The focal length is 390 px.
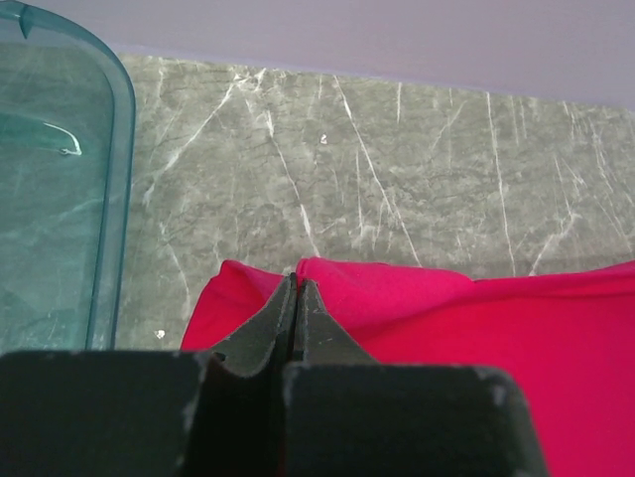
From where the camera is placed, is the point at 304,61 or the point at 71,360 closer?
the point at 71,360

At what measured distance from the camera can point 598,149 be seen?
1.967 feet

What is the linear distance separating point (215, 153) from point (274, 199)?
0.071m

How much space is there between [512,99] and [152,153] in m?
0.504

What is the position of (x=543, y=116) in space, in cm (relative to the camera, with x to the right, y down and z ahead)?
(34.1, -18.6, 57.8)

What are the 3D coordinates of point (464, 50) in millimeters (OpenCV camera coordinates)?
(182, -233, 472)

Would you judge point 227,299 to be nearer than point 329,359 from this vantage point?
No

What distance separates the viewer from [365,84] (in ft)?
1.547

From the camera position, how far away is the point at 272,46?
0.414 m

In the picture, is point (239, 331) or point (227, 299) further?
point (227, 299)

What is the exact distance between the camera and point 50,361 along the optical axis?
3.4 centimetres

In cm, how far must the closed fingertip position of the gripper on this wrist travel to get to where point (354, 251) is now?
24.1

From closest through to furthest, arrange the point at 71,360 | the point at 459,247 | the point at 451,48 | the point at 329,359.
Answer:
1. the point at 71,360
2. the point at 329,359
3. the point at 459,247
4. the point at 451,48

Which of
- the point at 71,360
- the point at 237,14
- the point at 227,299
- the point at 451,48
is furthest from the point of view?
the point at 451,48

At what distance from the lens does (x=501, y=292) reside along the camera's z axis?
430 millimetres

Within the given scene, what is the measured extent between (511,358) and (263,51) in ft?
1.376

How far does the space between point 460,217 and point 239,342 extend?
1.351 ft

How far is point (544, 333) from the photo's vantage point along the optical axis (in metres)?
0.425

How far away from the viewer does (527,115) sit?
1.853 ft

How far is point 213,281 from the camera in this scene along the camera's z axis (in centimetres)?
32.9

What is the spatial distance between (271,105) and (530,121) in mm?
391

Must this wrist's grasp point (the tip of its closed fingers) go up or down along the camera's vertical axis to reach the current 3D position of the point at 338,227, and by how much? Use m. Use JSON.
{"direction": "up", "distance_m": 0.032}

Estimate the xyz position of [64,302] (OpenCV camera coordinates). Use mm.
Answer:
(-187, 46, 286)

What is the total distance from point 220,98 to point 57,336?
0.850 ft

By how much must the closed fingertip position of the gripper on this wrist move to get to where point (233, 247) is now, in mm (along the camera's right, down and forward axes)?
(-67, -12, 196)

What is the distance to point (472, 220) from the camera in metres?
0.456

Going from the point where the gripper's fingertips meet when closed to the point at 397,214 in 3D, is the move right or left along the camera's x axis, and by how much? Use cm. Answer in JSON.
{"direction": "right", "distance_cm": 9.4}
